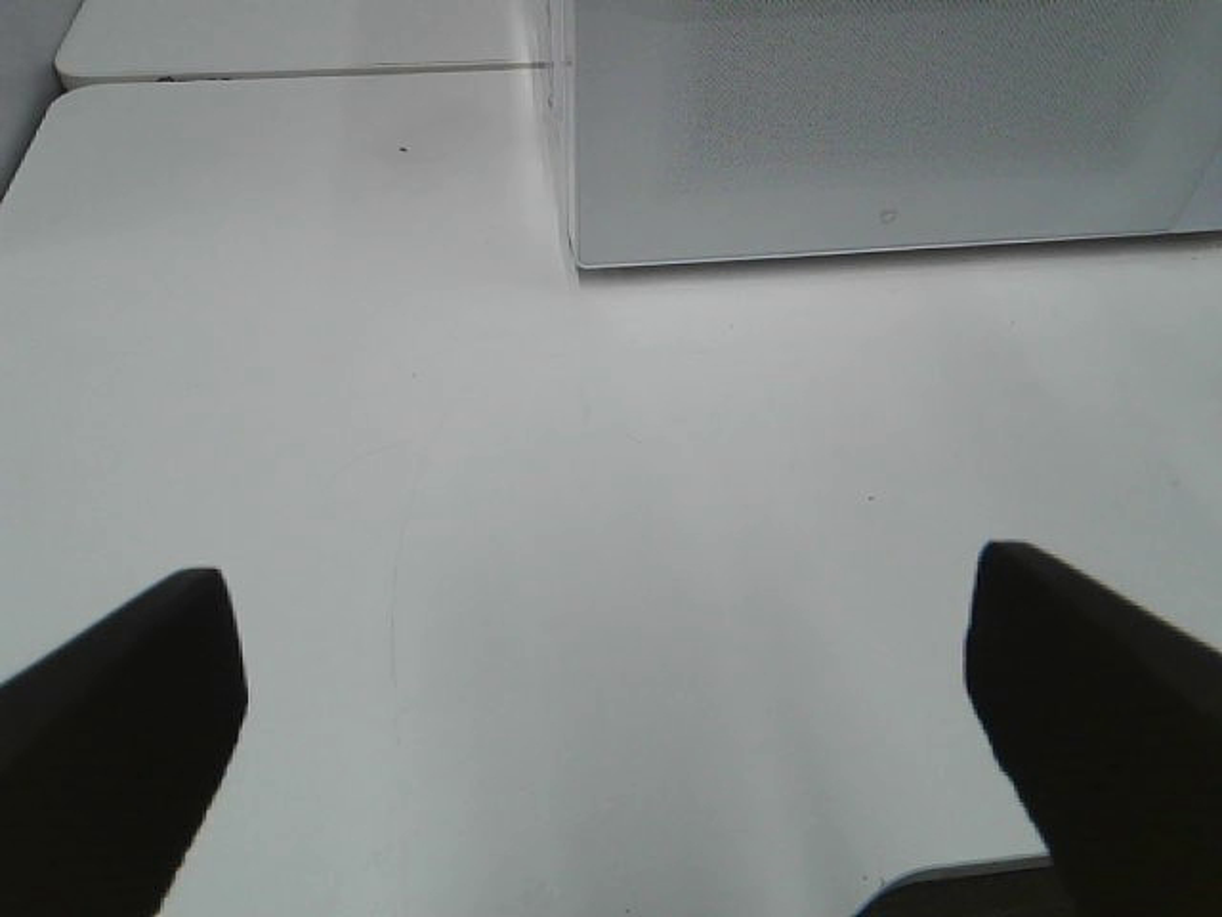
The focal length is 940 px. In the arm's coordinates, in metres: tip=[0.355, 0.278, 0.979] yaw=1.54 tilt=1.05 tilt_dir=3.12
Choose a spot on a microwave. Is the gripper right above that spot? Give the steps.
Microwave: at (879, 115)
Spot straight below the gripper: below the picture
Error right in the picture ≈ 0.142 m
Error up in the picture ≈ 0.377 m
Picture right, in the arm's axes = (cos(yaw), sin(yaw)) = (cos(1.54), sin(1.54)) = (0.031, 1.000)
Picture up, in the arm's axes = (-sin(yaw), cos(yaw)) = (-1.000, 0.031)
Move = error right × picture right + error up × picture up = 0.142 × (0.031, 1.000) + 0.377 × (-1.000, 0.031) = (-0.373, 0.154) m
New position = tip + move = (0.355, 0.278) + (-0.373, 0.154) = (-0.018, 0.432) m
Distance to move = √((-0.373)² + 0.154²) = 0.404 m
Lined up (within 0.02 m)? 0.404 ≥ 0.02, so no
